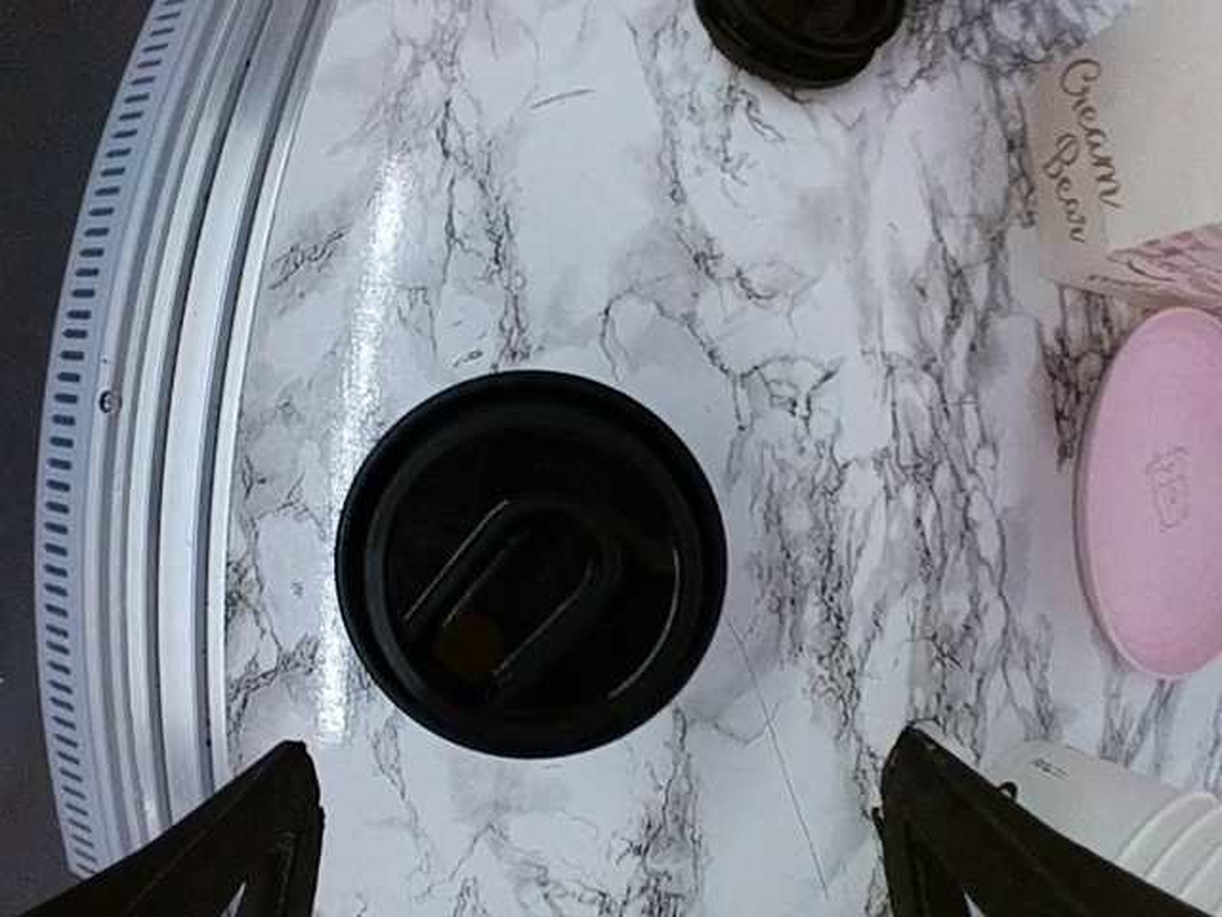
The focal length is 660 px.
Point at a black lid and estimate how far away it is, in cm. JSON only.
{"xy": [531, 545], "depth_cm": 14.0}
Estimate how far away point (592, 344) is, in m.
0.26
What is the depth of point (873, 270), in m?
0.27
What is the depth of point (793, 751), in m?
0.26
